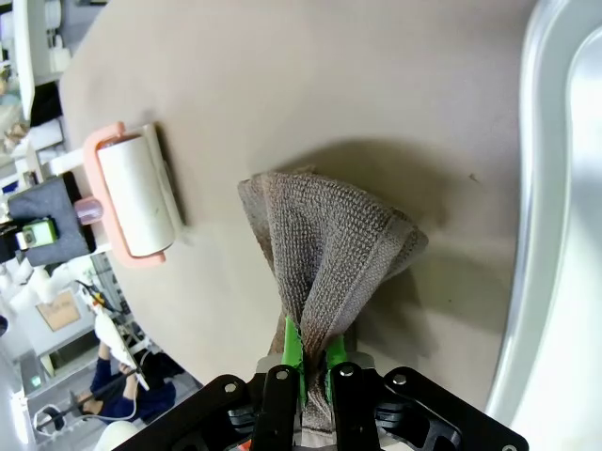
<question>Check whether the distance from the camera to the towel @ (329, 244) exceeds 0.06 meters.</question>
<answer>yes</answer>
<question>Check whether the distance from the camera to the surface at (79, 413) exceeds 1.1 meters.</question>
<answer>yes</answer>
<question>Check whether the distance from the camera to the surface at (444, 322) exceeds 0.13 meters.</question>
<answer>yes</answer>
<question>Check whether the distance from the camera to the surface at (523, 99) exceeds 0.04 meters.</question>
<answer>yes</answer>
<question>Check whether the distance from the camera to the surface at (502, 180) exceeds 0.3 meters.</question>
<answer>no</answer>
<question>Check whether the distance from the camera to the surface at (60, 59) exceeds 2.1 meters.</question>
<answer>yes</answer>
